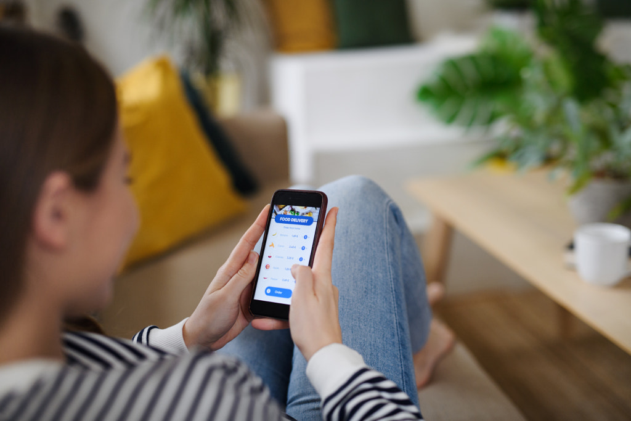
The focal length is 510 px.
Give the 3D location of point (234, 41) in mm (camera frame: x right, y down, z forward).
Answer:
(-453, -944, 2826)

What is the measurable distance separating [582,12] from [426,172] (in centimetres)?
80

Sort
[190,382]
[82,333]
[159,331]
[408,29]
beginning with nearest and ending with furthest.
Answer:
[190,382] < [82,333] < [159,331] < [408,29]

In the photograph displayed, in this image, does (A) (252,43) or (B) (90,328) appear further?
(A) (252,43)

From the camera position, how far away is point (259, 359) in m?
0.75

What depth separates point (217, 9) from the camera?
260 cm

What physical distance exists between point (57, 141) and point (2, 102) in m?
0.04

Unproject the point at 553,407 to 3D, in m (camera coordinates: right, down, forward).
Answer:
(0.53, 0.44, 1.14)

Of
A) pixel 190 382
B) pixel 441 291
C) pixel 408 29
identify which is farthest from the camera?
pixel 408 29

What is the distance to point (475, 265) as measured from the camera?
1780mm

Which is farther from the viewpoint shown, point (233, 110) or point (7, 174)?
point (233, 110)

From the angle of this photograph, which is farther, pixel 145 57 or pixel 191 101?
pixel 145 57

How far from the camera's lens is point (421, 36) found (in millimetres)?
3016

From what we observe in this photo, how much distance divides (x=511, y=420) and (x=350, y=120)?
1.65 metres

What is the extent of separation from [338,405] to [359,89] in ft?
6.24

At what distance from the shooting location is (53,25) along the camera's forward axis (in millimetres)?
2672

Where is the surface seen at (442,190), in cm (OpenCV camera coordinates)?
(35, -6, 138)

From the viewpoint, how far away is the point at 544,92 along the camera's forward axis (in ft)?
5.16

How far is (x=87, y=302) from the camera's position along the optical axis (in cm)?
41

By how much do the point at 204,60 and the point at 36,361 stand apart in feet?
7.65

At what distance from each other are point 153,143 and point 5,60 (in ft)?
2.90

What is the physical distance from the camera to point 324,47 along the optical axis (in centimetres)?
273

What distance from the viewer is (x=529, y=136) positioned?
1255 mm
